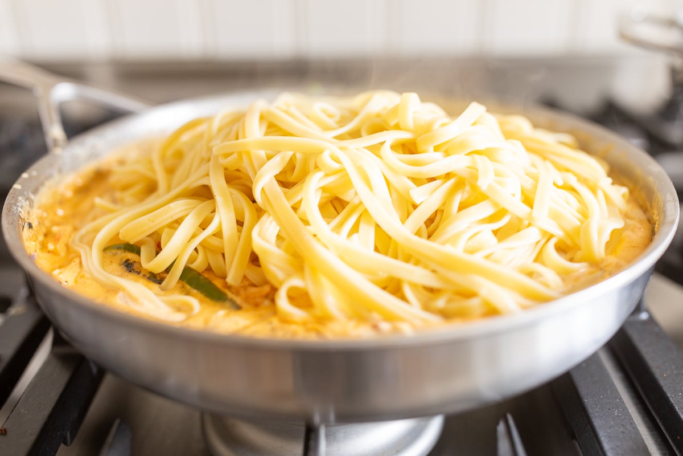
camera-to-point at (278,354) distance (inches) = 14.2
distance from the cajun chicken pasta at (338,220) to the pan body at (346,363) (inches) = 4.5
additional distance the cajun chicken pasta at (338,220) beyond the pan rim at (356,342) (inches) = 4.1
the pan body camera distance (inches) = 14.3
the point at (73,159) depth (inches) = 22.6
